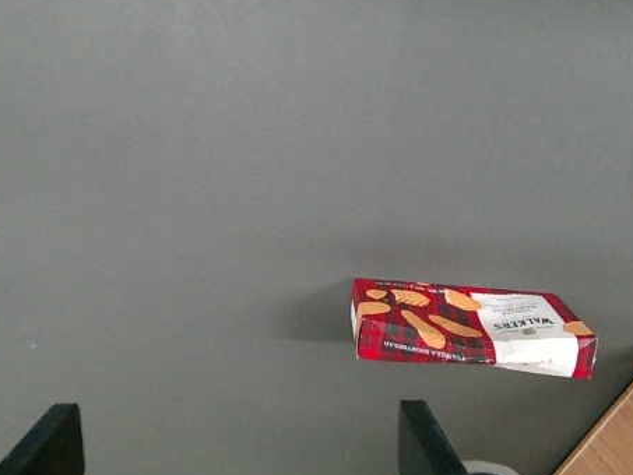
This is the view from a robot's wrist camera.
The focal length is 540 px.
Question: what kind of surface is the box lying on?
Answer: It's lying on a plain, flat grey surface.

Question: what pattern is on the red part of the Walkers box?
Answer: It has a dark tartan check with pictures of shortbread biscuits on it.

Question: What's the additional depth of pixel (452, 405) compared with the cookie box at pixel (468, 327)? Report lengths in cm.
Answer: 10.2 centimeters

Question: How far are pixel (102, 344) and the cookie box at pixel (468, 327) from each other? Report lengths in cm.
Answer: 40.1 centimeters

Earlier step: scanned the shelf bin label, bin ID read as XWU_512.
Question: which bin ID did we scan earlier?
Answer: XWU_512

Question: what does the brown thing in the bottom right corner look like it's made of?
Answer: It looks like wood or a wood-effect board.

